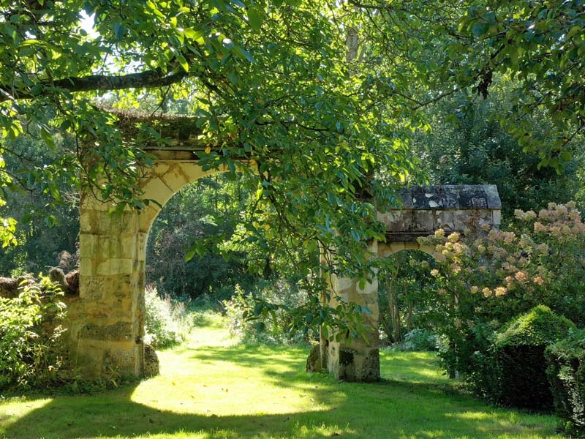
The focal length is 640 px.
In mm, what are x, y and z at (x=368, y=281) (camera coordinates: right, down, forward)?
(578, 467, 4824)

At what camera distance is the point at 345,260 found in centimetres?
511

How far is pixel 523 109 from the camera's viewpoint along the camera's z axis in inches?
182

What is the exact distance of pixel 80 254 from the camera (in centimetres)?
886

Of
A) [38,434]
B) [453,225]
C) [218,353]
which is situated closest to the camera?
[38,434]

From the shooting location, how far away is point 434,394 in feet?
28.1

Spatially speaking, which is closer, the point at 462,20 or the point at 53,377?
the point at 462,20

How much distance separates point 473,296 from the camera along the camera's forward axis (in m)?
8.54

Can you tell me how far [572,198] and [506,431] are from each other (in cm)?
1109

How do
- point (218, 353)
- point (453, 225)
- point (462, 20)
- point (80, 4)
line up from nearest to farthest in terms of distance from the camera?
point (462, 20) < point (80, 4) < point (453, 225) < point (218, 353)

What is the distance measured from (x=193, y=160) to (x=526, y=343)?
199 inches

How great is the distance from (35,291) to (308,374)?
13.9ft

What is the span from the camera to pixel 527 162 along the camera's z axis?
610 inches

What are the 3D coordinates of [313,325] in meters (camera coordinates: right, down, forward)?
(0.15, 0.74, 4.45)

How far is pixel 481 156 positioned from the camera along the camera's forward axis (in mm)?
15266

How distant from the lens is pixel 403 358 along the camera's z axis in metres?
13.1

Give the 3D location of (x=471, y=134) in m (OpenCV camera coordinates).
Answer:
(4.42, -2.09, 15.78)

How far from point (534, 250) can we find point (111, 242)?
5781 millimetres

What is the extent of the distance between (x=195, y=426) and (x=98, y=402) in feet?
5.93

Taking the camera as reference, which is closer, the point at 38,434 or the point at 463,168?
the point at 38,434

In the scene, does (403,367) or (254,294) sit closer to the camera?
(403,367)

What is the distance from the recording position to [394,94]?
648 centimetres

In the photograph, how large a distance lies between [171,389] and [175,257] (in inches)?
590
